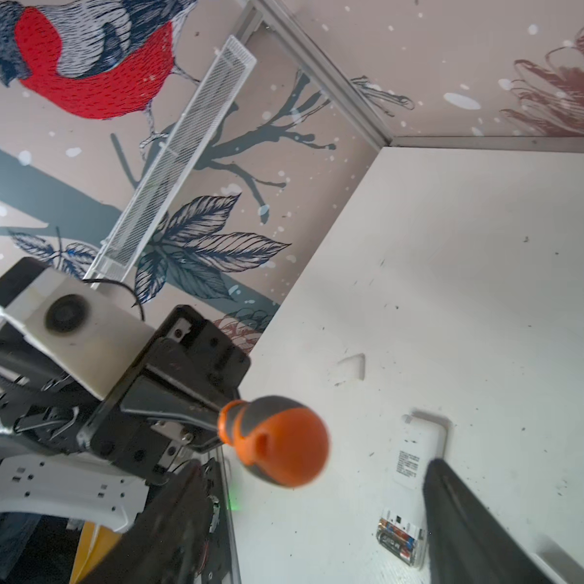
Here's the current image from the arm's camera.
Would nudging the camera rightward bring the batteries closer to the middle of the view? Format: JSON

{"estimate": "yes"}

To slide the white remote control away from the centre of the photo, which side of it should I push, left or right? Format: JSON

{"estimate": "left"}

